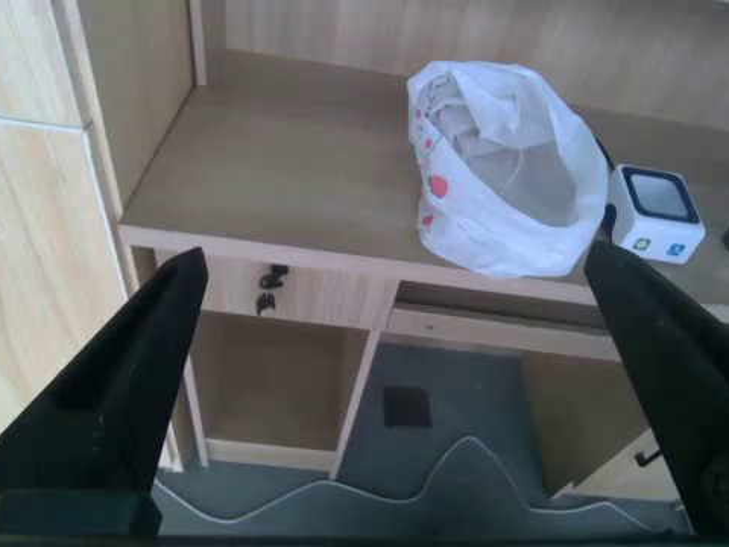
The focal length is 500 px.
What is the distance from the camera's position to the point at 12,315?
0.551 metres

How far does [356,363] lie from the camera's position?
729 mm

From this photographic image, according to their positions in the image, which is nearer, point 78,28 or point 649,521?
point 78,28

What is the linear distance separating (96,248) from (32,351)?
222 mm

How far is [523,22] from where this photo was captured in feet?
2.359

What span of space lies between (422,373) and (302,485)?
1.164 ft

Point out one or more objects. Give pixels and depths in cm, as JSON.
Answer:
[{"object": "shopping bag", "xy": [508, 167], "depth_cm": 64.7}]

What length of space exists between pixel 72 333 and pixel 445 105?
0.525 m

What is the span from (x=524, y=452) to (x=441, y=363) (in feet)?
0.807

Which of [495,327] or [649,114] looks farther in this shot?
[649,114]

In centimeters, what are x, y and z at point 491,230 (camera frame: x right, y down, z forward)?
(11.8, -4.0, 47.9)

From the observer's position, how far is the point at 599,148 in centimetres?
57.8

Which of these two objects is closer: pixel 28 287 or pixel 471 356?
pixel 28 287

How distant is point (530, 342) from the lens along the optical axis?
61.3 centimetres

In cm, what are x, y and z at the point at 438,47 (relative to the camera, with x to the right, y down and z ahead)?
(10.6, -32.9, 74.3)

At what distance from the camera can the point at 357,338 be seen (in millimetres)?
733

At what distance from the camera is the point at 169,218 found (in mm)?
486

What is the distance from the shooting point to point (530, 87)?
621 millimetres
